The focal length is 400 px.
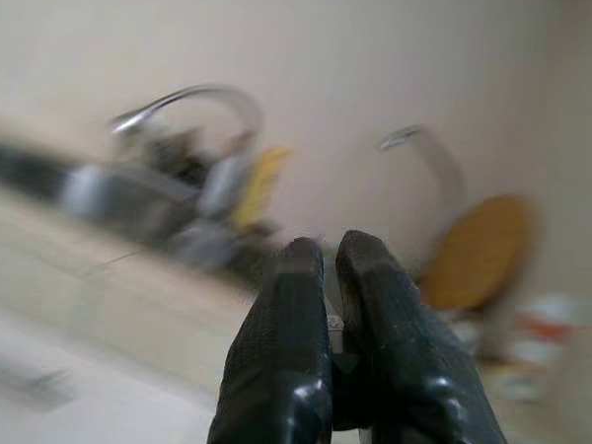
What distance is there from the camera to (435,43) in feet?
2.855

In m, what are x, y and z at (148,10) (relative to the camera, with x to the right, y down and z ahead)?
(-0.328, -0.470, 0.884)

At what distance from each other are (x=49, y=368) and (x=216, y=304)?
17.1cm

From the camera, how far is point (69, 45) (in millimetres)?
897

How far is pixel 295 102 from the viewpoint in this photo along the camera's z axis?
35.17 inches

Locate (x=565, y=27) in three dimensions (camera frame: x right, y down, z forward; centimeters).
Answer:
(58.2, -42.0, 86.6)

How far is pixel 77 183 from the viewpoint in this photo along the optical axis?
815 millimetres

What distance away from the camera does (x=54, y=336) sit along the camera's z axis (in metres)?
0.377

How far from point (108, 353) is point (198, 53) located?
0.719 meters

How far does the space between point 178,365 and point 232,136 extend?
2.072ft

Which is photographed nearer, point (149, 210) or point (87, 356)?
point (87, 356)

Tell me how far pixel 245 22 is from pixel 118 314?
0.731 metres

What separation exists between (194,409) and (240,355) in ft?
1.184

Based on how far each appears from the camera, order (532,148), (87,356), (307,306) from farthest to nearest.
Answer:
1. (532,148)
2. (87,356)
3. (307,306)

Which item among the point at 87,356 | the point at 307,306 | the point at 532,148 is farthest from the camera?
the point at 532,148

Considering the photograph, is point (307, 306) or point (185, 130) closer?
point (307, 306)

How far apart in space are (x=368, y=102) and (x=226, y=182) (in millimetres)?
358

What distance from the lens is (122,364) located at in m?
0.378

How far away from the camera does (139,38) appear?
0.892 metres

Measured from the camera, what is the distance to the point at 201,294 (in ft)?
1.261

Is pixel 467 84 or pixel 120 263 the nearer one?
pixel 120 263

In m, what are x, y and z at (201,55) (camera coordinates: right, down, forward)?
(-0.211, -0.372, 0.892)

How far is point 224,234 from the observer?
764 millimetres
